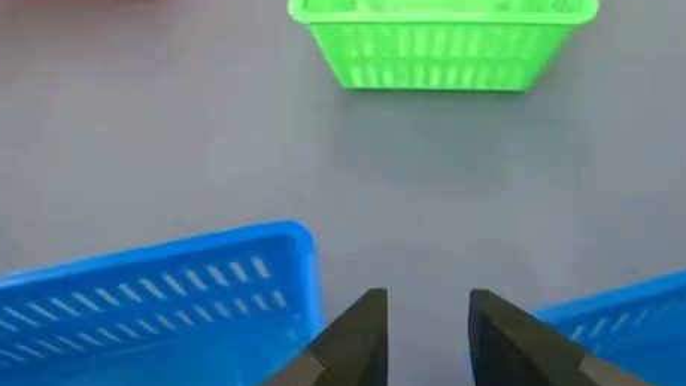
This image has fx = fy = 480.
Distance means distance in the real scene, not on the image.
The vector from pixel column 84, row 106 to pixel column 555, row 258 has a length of 23.3cm.
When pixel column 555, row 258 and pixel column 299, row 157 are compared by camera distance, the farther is pixel column 299, row 157.
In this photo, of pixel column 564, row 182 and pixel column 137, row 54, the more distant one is pixel column 137, row 54.
